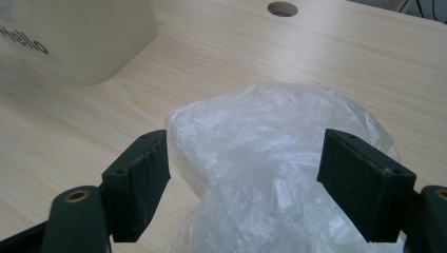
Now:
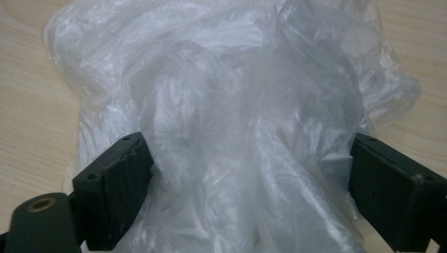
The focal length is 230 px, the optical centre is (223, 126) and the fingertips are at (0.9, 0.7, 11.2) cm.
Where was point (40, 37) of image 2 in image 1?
[163, 127]
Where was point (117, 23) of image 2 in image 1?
[222, 131]
